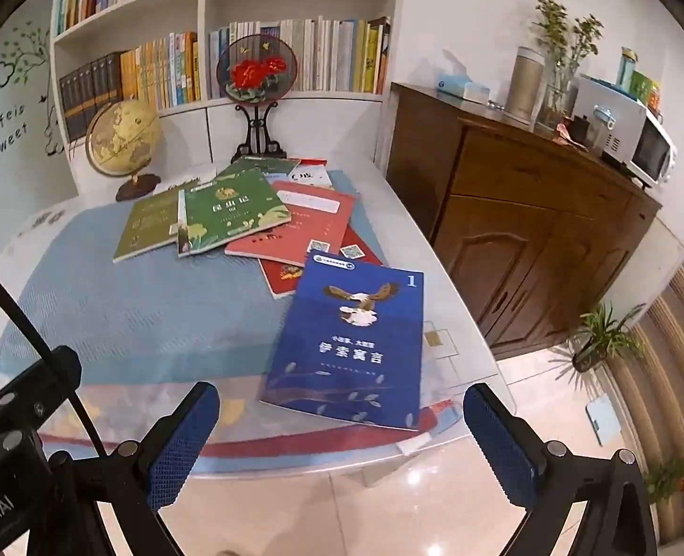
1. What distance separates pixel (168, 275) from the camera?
39.0 cm.
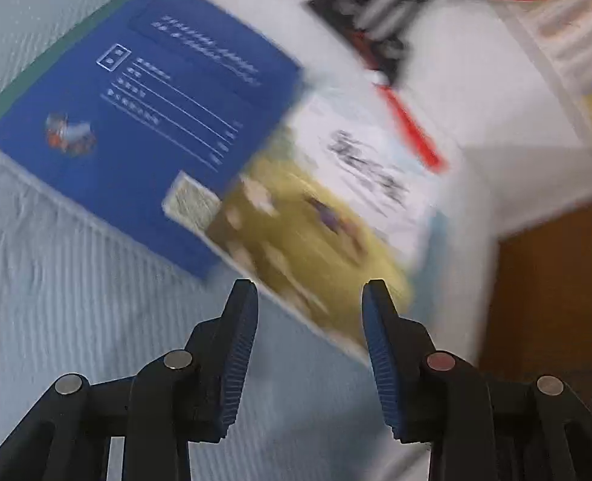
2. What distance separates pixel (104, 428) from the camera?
6.9 cm.
